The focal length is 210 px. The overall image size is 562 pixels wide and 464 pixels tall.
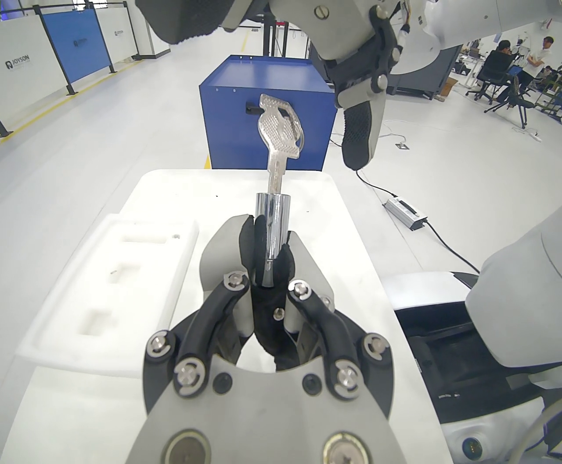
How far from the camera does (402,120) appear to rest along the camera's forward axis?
2.90m

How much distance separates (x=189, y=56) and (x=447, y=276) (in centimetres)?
676.2

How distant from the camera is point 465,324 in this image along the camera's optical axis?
0.62m

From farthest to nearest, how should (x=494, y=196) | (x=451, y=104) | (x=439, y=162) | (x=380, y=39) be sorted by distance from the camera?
(x=451, y=104) > (x=439, y=162) > (x=494, y=196) > (x=380, y=39)

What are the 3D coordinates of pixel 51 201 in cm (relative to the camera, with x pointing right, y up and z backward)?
(-157.0, 25.0, -141.3)

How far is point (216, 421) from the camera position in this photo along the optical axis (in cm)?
5.0

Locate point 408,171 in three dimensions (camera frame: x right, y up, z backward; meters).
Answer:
(1.357, 0.620, -1.984)

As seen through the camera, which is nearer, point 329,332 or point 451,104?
point 329,332

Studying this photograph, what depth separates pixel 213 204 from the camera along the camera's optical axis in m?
0.57

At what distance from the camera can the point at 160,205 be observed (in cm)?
55.4

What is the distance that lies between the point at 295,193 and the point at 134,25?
6.45 meters

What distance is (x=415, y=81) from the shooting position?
3.57 m

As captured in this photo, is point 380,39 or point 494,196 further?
point 494,196

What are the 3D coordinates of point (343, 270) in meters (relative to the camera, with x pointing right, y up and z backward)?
(0.156, -0.074, -0.440)

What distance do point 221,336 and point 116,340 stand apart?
1.057ft

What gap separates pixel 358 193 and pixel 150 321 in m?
1.71

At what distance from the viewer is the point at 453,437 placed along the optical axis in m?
0.42

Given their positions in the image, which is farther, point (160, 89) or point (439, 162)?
point (160, 89)

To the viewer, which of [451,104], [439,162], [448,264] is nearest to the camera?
[448,264]

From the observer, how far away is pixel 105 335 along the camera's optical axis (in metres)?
0.30

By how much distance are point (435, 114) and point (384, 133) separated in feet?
5.27

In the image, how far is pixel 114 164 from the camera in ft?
5.70

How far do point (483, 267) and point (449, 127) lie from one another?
3.72m
